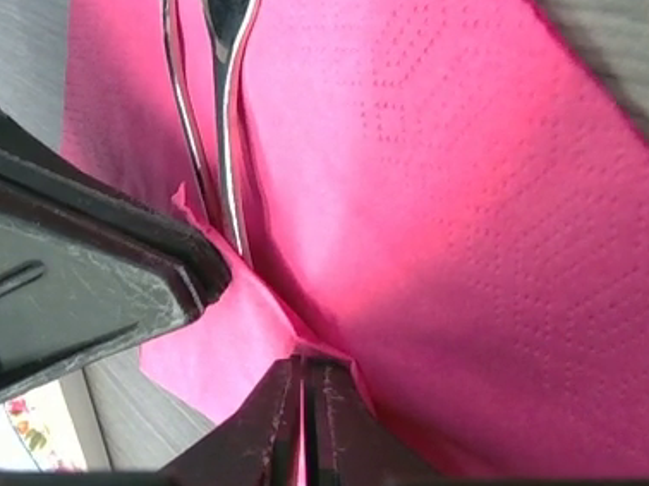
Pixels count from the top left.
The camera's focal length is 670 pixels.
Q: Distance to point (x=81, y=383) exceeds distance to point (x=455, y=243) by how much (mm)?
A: 248 millimetres.
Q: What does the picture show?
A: A dark gripper is at a pink napkin with metal cutlery lying on it, on a grey wood-look surface.
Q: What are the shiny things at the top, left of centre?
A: Metal cutlery handles
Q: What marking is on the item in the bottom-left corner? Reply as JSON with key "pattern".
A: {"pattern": "floral"}
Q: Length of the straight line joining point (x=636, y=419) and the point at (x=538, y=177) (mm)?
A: 36 millimetres.
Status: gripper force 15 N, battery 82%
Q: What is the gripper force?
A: 15 N
